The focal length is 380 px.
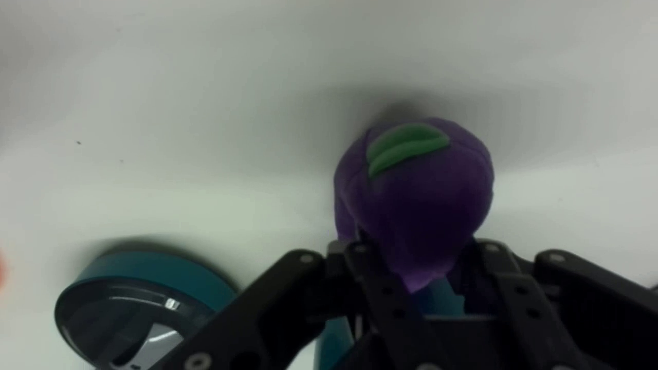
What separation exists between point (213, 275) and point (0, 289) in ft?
0.507

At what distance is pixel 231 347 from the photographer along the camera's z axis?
85mm

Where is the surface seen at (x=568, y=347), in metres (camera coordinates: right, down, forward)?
(0.048, 0.032, 0.076)

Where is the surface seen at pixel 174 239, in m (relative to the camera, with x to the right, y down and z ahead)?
(-0.093, 0.031, 0.223)

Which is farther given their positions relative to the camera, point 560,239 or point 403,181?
point 560,239

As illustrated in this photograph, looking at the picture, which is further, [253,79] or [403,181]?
[253,79]

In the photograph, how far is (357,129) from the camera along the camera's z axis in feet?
0.587

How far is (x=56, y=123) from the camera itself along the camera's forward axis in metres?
0.184

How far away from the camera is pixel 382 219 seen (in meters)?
0.134

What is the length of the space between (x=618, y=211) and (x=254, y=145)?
19.3cm

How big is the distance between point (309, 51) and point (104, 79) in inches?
3.72

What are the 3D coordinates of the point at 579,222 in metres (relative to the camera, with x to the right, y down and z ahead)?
(0.135, 0.020, 0.205)

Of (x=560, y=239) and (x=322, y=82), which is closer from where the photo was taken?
(x=322, y=82)

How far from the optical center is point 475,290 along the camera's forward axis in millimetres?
122

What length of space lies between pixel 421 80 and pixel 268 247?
0.417 ft

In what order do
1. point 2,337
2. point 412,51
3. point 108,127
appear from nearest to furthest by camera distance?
point 412,51 → point 108,127 → point 2,337

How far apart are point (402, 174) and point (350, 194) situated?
0.024 meters

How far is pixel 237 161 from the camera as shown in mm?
191

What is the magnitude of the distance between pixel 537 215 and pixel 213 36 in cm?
18.4

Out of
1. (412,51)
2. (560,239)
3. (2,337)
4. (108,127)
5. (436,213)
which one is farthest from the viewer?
(2,337)

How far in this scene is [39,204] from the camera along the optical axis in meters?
0.212

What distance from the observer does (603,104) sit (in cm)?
16.8

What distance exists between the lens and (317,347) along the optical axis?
198 mm
